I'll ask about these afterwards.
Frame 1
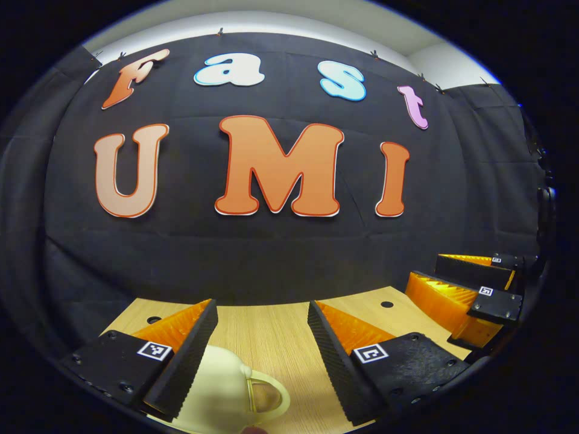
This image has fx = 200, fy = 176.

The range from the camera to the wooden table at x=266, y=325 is 56.2 centimetres.
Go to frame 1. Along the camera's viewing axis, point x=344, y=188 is 61.5 centimetres out.
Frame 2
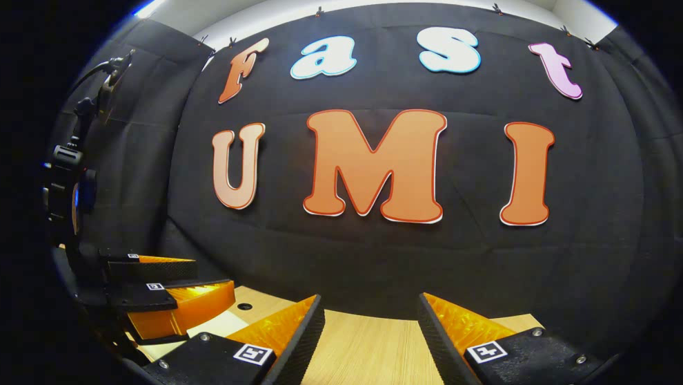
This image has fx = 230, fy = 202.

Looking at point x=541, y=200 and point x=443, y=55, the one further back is point x=443, y=55.
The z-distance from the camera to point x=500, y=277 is 44.6 centimetres.
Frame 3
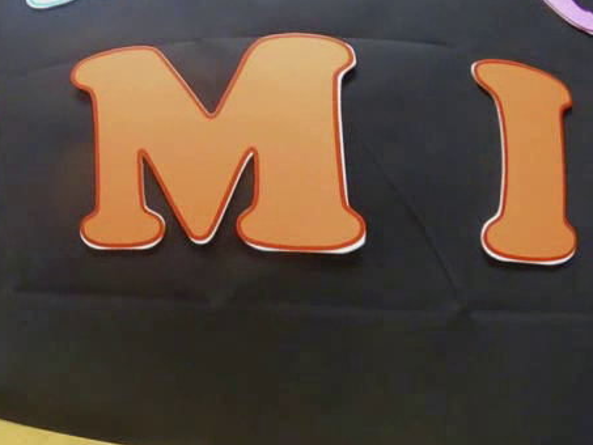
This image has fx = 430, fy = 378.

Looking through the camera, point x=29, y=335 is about 52.6 centimetres away.
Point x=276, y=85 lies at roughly 49.0 centimetres from the camera.
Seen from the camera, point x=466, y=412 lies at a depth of 53.0 centimetres.
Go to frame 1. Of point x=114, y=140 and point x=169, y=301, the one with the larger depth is point x=169, y=301.
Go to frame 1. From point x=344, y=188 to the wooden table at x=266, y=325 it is 58.5 centimetres.
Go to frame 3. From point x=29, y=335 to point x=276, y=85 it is 54.0 centimetres.
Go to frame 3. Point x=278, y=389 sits 53.1 centimetres from the camera.
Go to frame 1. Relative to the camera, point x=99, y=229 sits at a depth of 45.0 centimetres.
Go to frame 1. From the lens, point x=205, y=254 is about 56.6 centimetres away.
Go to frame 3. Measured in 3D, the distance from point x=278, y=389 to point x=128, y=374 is 21.9 centimetres.
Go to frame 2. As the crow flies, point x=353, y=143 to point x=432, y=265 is 40.2 centimetres.
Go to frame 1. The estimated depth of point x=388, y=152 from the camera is 61.5 centimetres.
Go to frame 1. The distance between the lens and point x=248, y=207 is 55.1 centimetres.
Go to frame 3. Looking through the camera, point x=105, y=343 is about 52.6 centimetres away.
